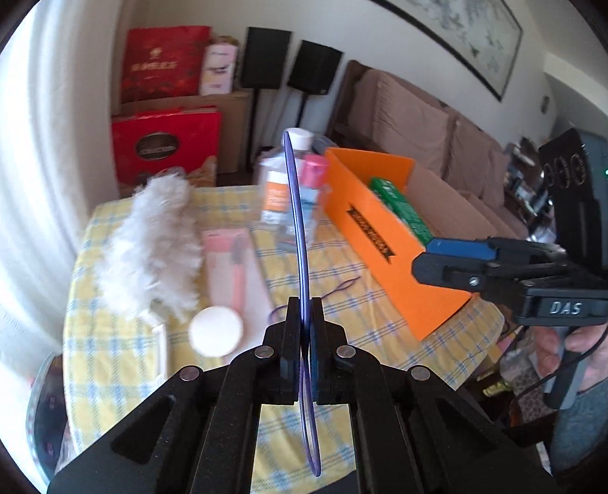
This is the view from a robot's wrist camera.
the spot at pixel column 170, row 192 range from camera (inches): 10
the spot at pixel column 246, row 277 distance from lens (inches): 10
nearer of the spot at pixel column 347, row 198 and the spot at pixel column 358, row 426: spot at pixel column 358, row 426
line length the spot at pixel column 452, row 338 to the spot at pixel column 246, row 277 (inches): 11
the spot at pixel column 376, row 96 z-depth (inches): 35
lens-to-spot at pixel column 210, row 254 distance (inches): 10
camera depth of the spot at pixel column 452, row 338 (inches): 10
